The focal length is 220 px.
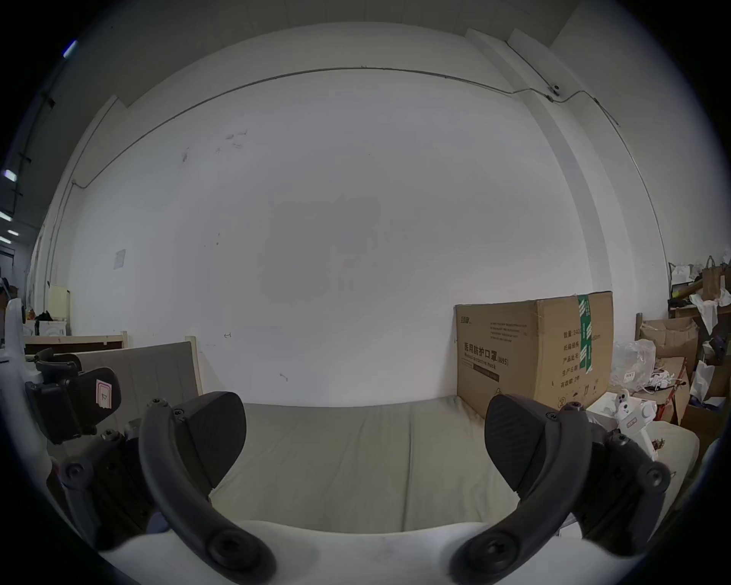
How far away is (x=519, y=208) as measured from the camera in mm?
1120

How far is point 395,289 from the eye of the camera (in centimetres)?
108.2

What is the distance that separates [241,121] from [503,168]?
80.10 inches

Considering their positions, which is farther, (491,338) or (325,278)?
(325,278)

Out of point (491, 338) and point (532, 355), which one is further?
point (491, 338)

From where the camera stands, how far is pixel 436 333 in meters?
1.067

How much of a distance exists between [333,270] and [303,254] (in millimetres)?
186

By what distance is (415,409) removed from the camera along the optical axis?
36.41 inches

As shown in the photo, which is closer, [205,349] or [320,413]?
[320,413]

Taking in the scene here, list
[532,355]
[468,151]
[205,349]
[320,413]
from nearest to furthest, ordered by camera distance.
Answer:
[532,355], [320,413], [205,349], [468,151]

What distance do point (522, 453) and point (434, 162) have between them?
1449mm

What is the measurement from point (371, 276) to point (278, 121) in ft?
4.502

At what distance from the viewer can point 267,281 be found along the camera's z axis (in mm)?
1076

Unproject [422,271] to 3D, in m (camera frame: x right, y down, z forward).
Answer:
(0.296, -0.110, 1.093)

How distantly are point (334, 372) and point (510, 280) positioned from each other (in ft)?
3.667

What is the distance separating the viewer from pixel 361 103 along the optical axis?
1201mm

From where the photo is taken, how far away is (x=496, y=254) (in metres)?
1.102

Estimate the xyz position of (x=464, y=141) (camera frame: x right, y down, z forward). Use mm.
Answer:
(690, -1054, 1164)

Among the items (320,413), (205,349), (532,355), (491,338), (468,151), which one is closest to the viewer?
(532,355)

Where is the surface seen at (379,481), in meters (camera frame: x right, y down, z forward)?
(0.038, 0.529, 0.456)

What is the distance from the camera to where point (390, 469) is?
1.668 feet

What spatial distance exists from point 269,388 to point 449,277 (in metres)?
1.141

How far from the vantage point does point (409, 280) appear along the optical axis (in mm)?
1088
